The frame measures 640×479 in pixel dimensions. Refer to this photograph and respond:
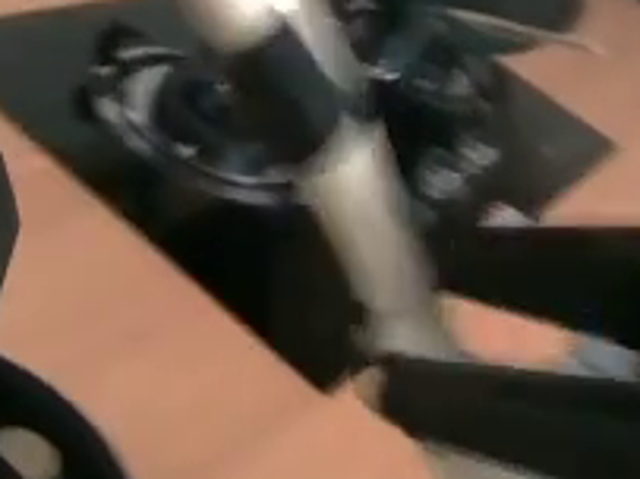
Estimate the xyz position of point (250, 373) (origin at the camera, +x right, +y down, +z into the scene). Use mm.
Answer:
(-46, 87, 669)

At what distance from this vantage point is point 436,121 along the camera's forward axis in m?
0.917

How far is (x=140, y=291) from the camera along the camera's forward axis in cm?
67.5

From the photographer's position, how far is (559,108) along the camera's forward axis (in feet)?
3.858

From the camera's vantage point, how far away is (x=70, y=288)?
0.646 meters

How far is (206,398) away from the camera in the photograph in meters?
0.630

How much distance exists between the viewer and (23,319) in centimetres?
60.3

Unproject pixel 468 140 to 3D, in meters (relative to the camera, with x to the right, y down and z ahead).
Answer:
(0.136, -0.093, 0.952)

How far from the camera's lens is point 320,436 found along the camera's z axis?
25.79 inches

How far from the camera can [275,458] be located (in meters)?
0.619

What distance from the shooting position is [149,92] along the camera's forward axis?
0.833m
